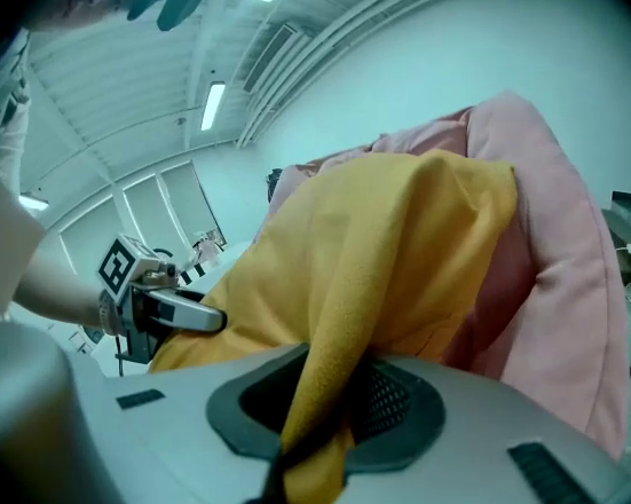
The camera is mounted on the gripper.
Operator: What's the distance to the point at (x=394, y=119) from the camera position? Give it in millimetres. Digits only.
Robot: 1642
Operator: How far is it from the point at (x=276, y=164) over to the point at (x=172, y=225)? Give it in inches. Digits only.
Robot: 105.1
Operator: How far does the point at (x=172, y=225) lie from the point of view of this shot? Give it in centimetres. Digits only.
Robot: 326.1
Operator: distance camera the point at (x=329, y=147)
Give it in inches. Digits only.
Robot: 99.2
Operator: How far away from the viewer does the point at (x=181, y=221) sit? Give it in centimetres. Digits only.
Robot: 335.4
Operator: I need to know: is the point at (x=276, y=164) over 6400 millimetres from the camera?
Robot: nope
